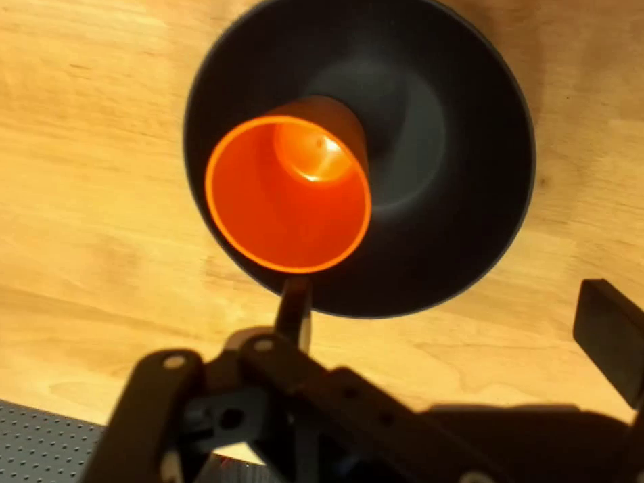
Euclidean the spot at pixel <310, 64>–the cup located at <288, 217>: 8.6 centimetres
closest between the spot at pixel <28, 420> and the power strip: can't see any power strip
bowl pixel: <460, 207>
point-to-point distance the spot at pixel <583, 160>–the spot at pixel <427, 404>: 22.5 centimetres
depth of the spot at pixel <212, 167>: 22.3 centimetres
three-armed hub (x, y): not in view
